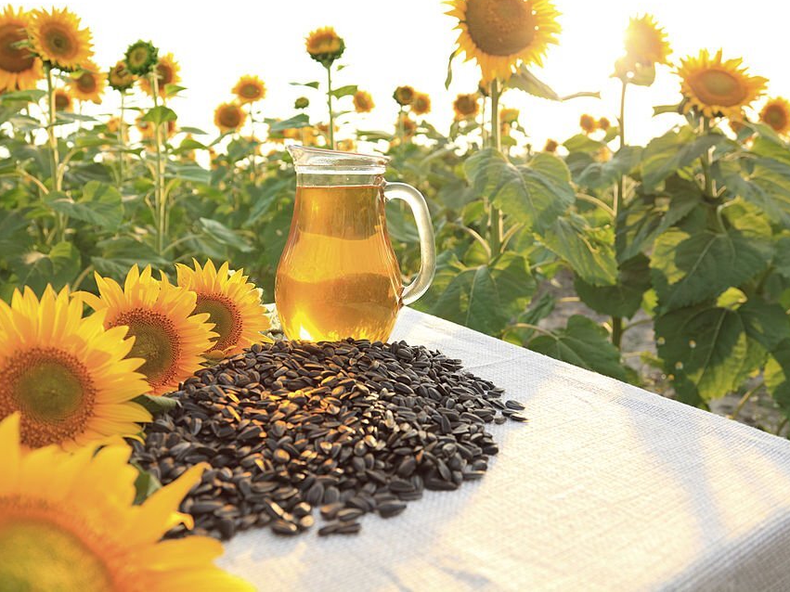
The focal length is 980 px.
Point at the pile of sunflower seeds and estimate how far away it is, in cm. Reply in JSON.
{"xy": [324, 433], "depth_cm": 69.2}
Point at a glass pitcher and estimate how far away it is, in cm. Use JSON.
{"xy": [346, 250], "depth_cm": 85.8}
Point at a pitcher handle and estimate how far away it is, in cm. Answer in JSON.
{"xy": [423, 238], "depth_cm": 92.9}
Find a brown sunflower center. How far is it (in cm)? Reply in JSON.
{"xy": [45, 395], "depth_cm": 64.5}
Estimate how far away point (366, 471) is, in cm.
66.0
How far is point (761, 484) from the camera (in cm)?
67.5
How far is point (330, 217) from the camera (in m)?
0.858
